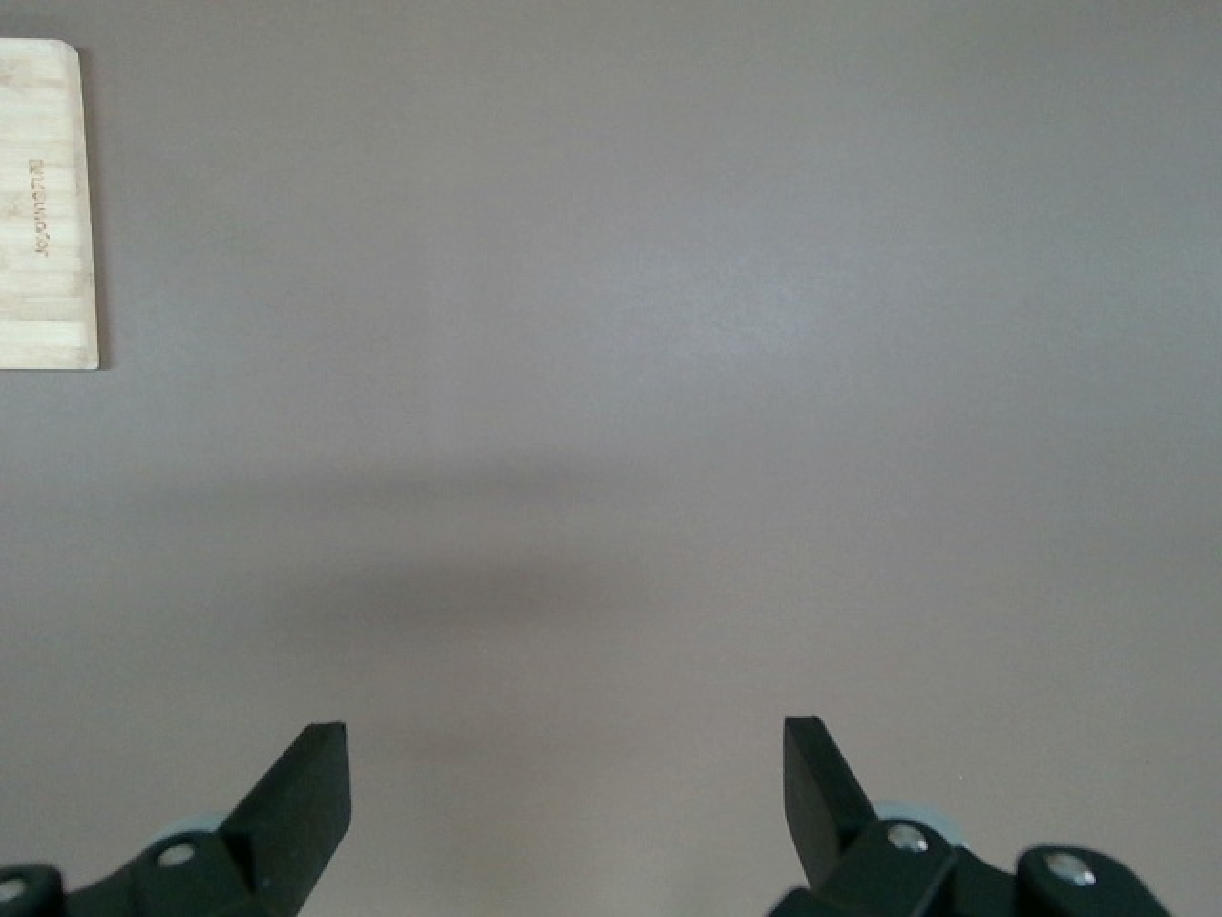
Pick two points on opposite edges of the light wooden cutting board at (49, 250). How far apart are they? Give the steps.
True span ≈ 23.8 cm
Endpoints: (49, 41), (49, 367)
Span in pixels = 367 − 41 = 326 px
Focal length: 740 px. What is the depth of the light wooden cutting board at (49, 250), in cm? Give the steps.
Distance = focal length × true span ÷ span in pixels = 740 × 23.8 ÷ 326 = 54.0 cm
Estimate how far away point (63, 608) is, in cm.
59.7
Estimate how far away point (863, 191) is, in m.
0.570
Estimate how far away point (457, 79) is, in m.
0.557
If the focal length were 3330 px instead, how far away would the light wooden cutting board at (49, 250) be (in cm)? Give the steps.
Distance = focal length × true span ÷ span in pixels = 3330 × 23.8 ÷ 326 = 243.1 cm
